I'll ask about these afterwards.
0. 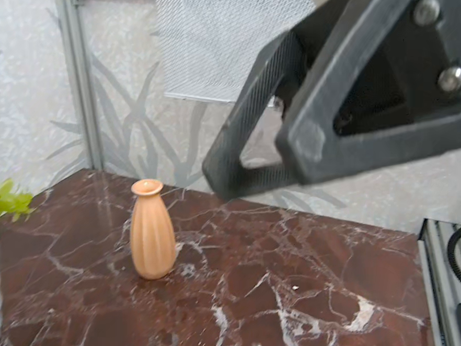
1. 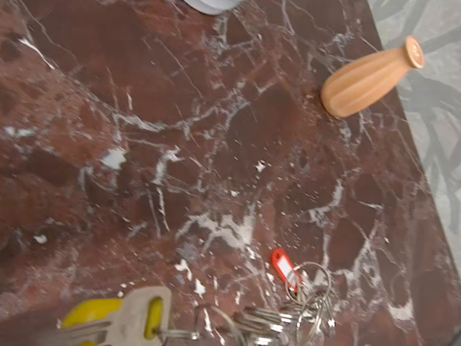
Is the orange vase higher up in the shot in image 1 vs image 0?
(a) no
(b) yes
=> b
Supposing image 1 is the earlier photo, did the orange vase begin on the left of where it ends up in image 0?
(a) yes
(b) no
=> b
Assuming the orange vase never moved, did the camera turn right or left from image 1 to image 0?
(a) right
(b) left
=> a
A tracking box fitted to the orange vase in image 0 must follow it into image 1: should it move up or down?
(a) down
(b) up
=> b
